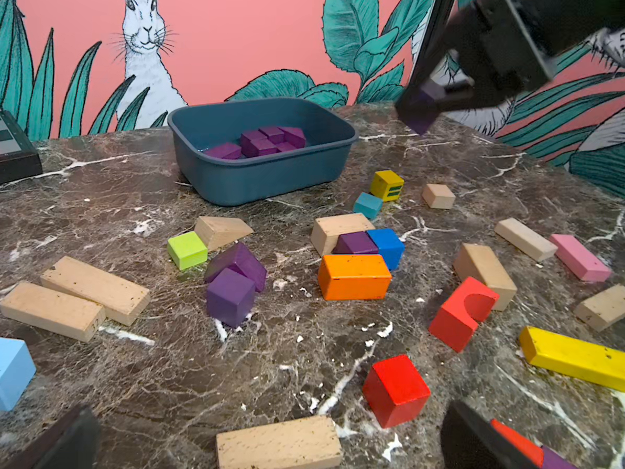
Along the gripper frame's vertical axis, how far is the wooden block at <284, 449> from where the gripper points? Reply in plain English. For the arm to point straight at the wooden block at <284, 449>, its up/down shift in the end effector's frame is 12.1cm down.
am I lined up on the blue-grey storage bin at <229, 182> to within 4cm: no
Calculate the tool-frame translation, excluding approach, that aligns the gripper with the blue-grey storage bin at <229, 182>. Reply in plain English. To line the gripper up with the blue-grey storage bin at <229, 182> in its own frame, it should move 4.3cm to the left and 5.7cm down.
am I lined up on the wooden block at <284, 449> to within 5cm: no
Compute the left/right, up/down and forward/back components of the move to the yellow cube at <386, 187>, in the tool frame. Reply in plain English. Measured from the fingertips in the end effector's frame, the yellow cube at <386, 187> lies 15.5cm to the right, 8.3cm down and 36.6cm forward.
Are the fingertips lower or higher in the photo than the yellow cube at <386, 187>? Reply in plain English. In the photo, the fingertips appear lower than the yellow cube at <386, 187>.
